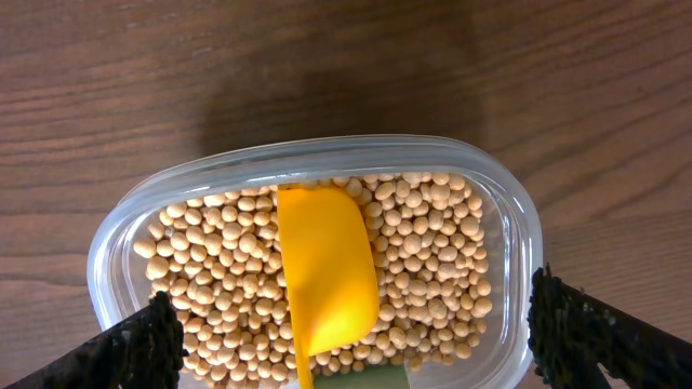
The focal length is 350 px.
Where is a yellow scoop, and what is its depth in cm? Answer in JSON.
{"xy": [325, 246], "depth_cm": 12.6}
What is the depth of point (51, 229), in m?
0.19
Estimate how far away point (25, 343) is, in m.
0.21
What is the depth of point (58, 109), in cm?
17.4
